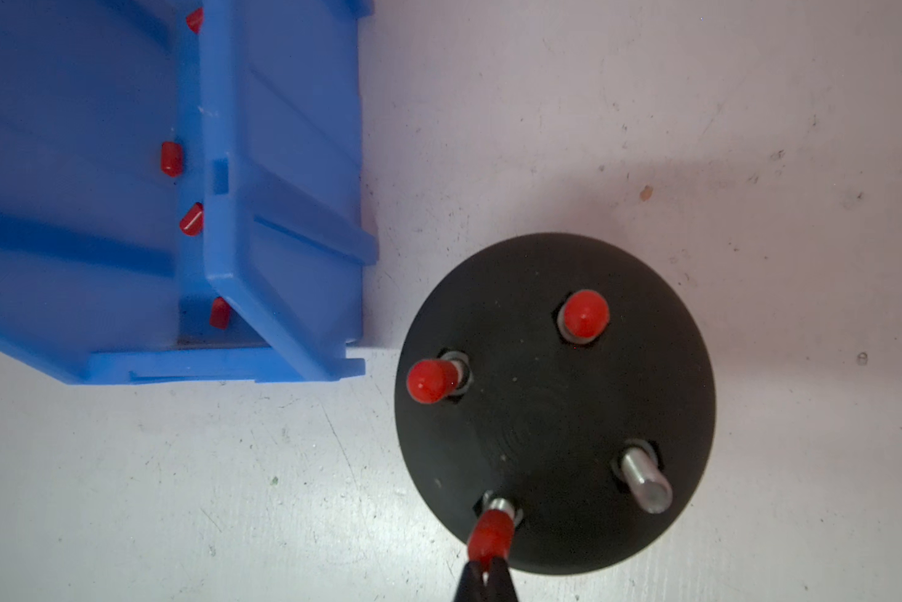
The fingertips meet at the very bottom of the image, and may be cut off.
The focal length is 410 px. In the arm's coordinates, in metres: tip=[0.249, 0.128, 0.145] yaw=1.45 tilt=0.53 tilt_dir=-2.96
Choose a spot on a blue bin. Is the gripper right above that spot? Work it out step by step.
Blue bin: at (68, 73)
Going straight down, the gripper lands at: (509, 531)
Gap right in the picture: about -0.239 m
Gap up in the picture: about 0.187 m
Picture right, in the arm's axes = (cos(yaw), sin(yaw)) = (cos(1.45), sin(1.45)) = (0.121, 0.993)
Picture up, in the arm's axes = (-sin(yaw), cos(yaw)) = (-0.993, 0.121)
Move = gap right * picture right + gap up * picture up = -0.239 * (0.121, 0.993) + 0.187 * (-0.993, 0.121) = (-0.215, -0.215) m
Target = tip + move = (0.249, 0.128) + (-0.215, -0.215) = (0.034, -0.087) m
Distance to move = sqrt((-0.215)^2 + (-0.215)^2) = 0.304 m
Lined up (within 0.02 m)? 0.304 >= 0.02, so no
